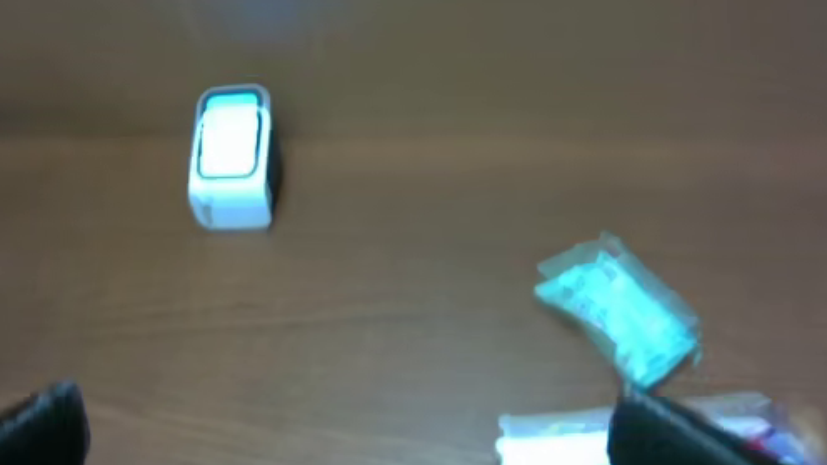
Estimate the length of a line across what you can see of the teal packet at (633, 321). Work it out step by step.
Actual size: about 14.4 cm
Endpoints: (562, 253), (679, 364)
Apparent size = sqrt((679 - 562)^2 + (364 - 253)^2) = 161 px
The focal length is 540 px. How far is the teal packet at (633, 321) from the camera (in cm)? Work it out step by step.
Distance from the camera = focal length * actual size / apparent size = 540 * 14.4 / 161 = 48.3 cm
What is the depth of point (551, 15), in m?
0.544
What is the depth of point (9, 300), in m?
0.610
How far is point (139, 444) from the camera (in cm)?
48.1
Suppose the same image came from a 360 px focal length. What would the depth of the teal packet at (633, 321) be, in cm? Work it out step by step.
Distance from the camera = focal length * actual size / apparent size = 360 * 14.4 / 161 = 32.2 cm
